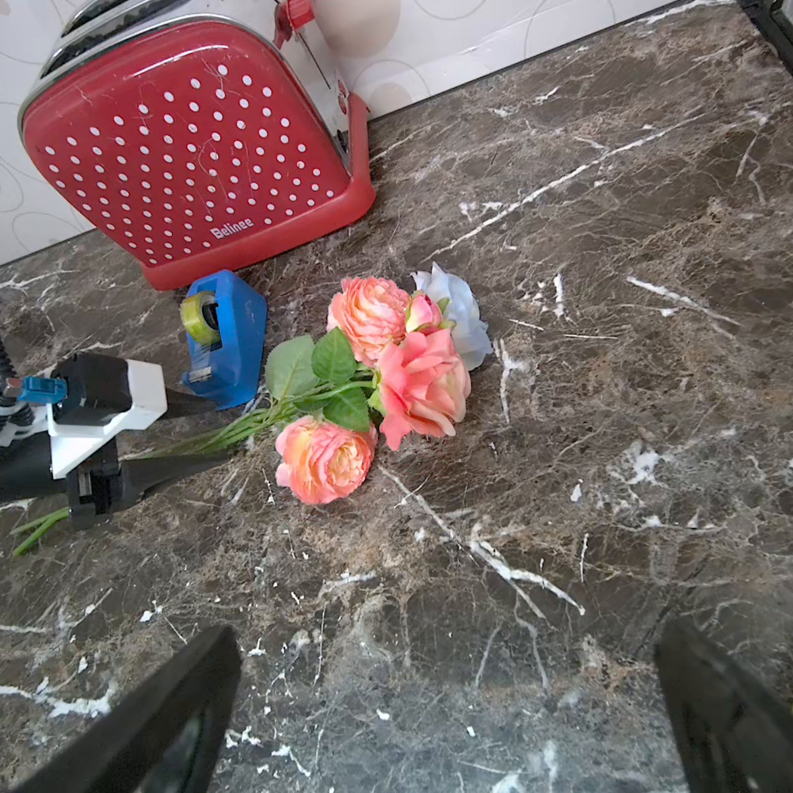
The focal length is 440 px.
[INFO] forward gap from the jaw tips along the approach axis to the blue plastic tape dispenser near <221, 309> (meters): 0.34
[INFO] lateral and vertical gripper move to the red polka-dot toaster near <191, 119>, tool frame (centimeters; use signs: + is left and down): (+21, -11)
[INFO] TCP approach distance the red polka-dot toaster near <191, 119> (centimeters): 35
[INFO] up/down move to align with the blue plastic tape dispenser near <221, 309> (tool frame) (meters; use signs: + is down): +0.03
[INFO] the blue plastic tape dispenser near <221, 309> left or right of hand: left
